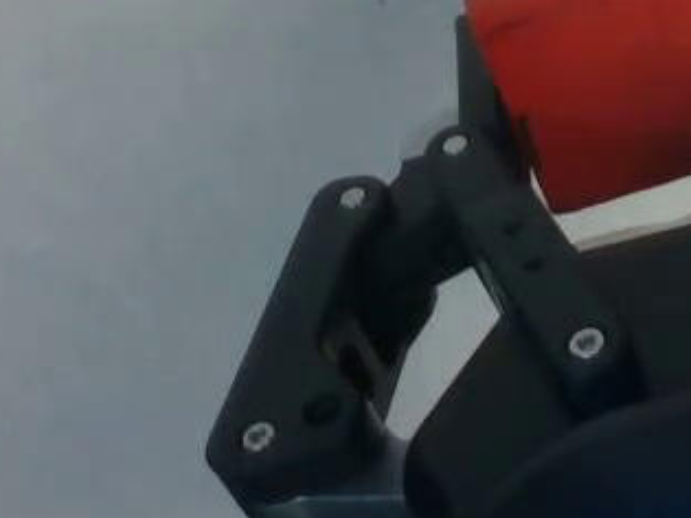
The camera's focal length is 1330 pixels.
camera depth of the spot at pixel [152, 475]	51.6 cm
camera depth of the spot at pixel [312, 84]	40.6 cm
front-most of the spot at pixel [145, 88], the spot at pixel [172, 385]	the spot at pixel [145, 88]
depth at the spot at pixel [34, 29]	40.4 cm
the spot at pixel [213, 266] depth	45.2 cm
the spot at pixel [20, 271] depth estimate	46.0 cm
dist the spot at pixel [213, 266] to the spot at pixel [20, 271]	6.4 cm
